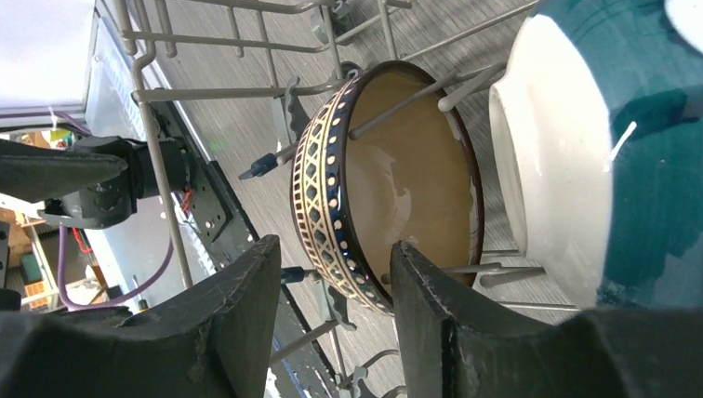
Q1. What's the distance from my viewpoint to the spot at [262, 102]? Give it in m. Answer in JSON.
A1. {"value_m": 0.374}

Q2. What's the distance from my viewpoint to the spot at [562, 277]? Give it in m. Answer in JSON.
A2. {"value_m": 0.097}

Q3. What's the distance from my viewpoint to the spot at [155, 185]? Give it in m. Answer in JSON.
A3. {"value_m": 0.442}

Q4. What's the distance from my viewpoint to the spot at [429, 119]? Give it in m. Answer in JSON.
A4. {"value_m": 0.203}

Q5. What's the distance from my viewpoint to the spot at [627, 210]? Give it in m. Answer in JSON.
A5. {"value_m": 0.079}

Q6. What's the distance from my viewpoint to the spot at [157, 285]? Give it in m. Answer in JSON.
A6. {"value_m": 0.654}

